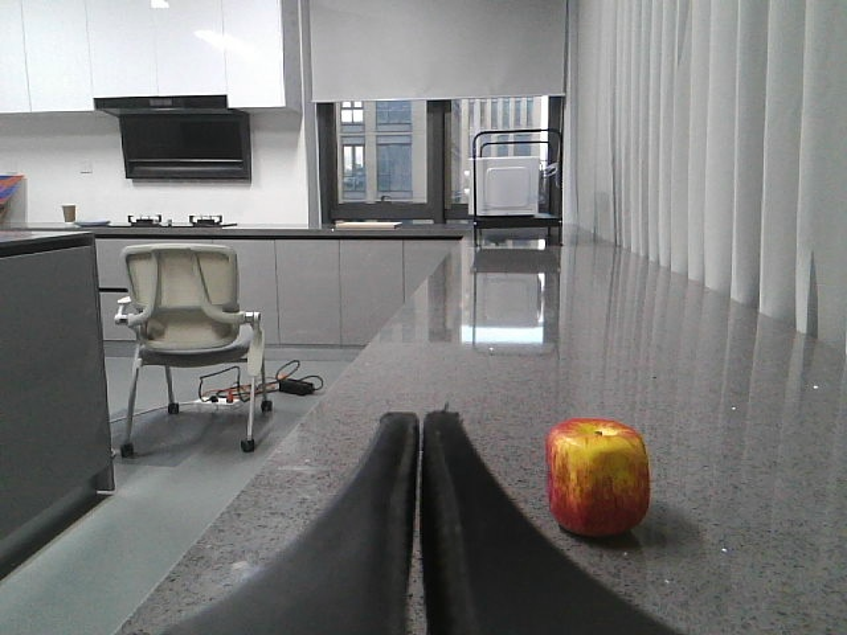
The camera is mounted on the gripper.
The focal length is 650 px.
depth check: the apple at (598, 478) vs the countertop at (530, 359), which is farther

The countertop

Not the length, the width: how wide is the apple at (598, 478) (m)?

0.062 m

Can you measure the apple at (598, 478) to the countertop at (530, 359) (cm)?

47.4 cm

